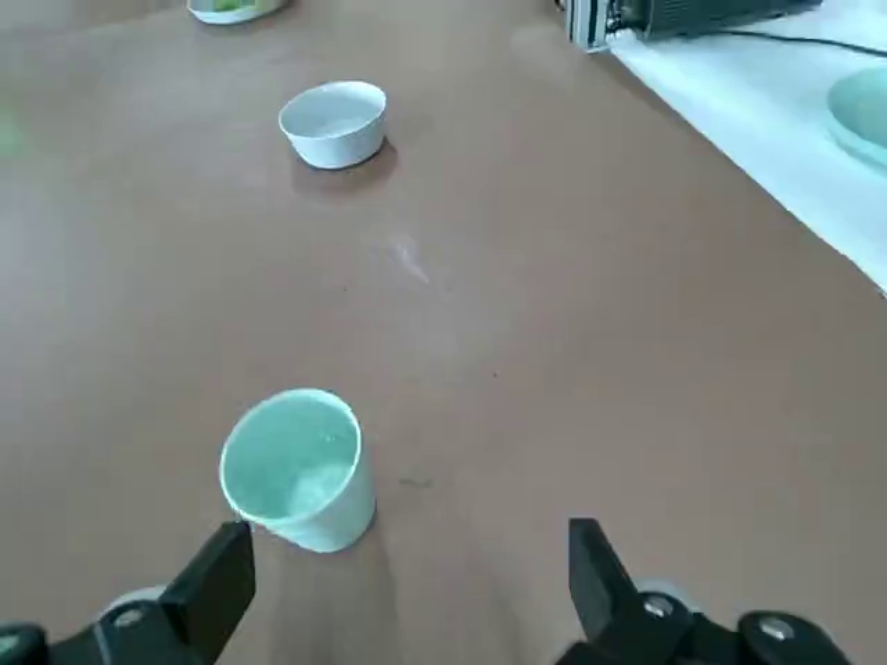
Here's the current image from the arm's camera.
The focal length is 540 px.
Straight-line distance, gripper fingertips to the green cup at <294, 471> in inches? Number only.
Answer: 8.3
